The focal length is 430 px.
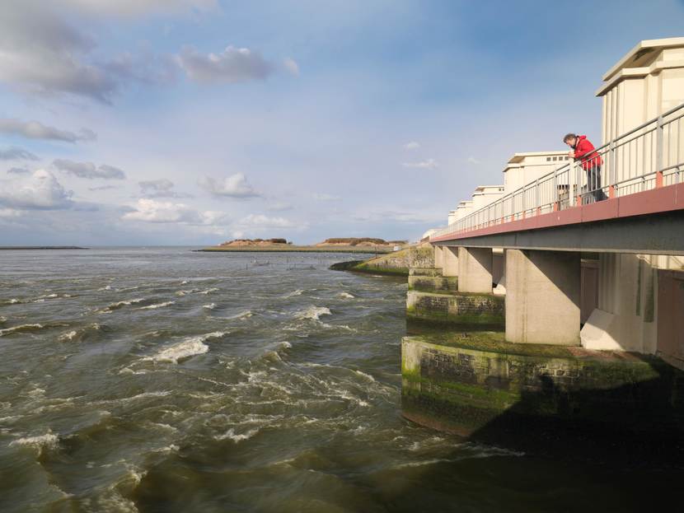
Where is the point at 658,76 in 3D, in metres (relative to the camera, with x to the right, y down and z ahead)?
(7.48, -4.27, 10.20)

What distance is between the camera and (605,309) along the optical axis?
38.9ft

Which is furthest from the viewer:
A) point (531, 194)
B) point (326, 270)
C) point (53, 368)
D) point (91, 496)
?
point (326, 270)

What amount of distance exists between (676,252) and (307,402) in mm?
10438

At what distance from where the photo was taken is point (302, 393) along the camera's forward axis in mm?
14289

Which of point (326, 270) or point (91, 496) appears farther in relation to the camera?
point (326, 270)

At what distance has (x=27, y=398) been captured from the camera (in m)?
13.8

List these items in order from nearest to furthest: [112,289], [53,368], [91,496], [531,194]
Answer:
[91,496]
[531,194]
[53,368]
[112,289]

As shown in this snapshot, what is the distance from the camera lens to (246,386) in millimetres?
14828

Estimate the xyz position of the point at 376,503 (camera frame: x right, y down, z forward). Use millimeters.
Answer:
(686, 4958, 8648)

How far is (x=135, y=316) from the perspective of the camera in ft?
92.1

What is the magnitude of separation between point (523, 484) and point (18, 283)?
5820 cm

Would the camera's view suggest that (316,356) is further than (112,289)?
No

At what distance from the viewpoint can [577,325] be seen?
12602mm

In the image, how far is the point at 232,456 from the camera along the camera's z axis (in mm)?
10336

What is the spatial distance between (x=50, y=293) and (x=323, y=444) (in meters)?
39.6

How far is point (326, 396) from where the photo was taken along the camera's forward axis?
45.9ft

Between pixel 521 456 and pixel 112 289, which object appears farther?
pixel 112 289

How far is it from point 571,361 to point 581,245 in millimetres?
3085

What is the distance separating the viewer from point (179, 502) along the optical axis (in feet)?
28.5

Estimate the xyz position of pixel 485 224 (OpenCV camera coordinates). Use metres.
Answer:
(6.96, -1.55, 20.86)

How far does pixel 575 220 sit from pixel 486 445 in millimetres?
5923

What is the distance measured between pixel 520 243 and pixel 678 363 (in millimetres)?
5090
